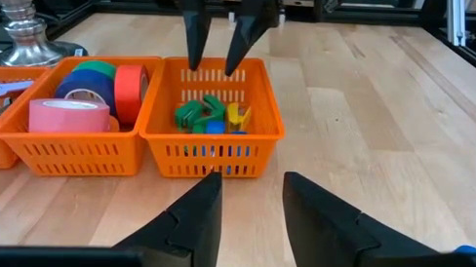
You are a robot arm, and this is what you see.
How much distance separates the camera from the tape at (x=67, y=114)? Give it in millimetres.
260

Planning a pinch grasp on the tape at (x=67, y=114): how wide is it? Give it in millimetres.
28

